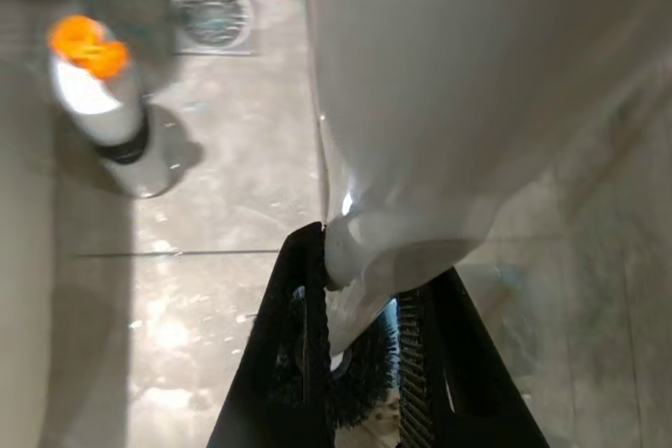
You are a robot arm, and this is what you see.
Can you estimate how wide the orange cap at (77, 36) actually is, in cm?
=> 3.1
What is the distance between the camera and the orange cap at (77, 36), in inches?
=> 14.6
